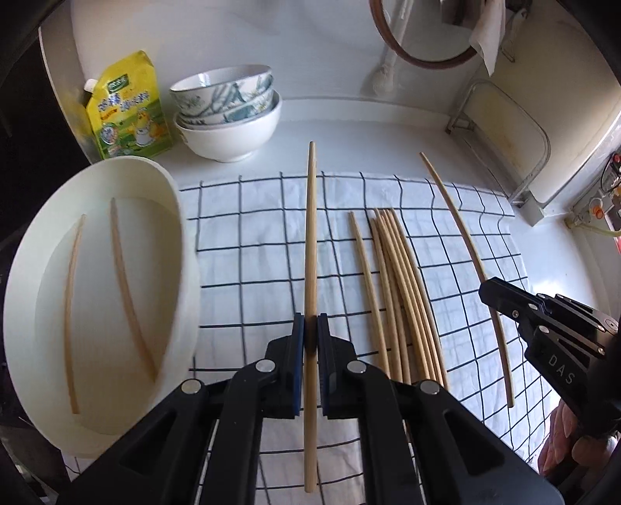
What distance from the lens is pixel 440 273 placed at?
243 millimetres

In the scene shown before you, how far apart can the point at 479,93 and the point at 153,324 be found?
1.983 ft

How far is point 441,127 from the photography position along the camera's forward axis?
402 mm

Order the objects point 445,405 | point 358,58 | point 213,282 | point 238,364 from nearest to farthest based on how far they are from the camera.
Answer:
1. point 445,405
2. point 238,364
3. point 213,282
4. point 358,58

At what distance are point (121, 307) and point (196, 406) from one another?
0.18 metres

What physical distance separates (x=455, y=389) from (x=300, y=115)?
0.44 m

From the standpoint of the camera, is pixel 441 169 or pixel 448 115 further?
pixel 448 115

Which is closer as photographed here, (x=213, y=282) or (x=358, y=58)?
(x=213, y=282)

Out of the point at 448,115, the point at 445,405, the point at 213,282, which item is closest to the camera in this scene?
the point at 445,405

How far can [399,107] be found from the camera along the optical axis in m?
0.35

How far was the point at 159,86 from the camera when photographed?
22.2 cm

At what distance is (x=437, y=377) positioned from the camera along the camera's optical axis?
0.613ft

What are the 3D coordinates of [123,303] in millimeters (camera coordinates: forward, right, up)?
(168, -173, -40)

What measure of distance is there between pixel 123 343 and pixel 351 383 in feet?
0.65

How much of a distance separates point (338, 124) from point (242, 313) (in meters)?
0.34

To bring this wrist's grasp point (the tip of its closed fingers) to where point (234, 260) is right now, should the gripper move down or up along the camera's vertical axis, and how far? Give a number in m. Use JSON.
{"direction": "up", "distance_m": 0.035}

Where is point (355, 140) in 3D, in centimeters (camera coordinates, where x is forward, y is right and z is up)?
(34.1, 7.2, 19.2)

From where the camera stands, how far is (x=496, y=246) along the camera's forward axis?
0.27 meters

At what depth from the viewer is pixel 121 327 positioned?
0.519ft

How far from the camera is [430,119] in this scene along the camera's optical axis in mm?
384

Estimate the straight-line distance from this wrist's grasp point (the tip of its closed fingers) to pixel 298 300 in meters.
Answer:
0.09

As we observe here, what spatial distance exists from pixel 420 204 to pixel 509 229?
7.90 inches

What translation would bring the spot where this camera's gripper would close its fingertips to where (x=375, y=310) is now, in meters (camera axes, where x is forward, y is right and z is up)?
(0.083, 0.061, -0.012)

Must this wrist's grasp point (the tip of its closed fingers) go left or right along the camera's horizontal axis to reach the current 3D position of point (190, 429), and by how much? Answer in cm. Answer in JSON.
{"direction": "left", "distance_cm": 3.3}

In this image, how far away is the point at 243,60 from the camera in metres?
0.24

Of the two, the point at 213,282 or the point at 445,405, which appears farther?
the point at 213,282

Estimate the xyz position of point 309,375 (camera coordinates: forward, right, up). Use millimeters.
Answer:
(116, 0, -61)
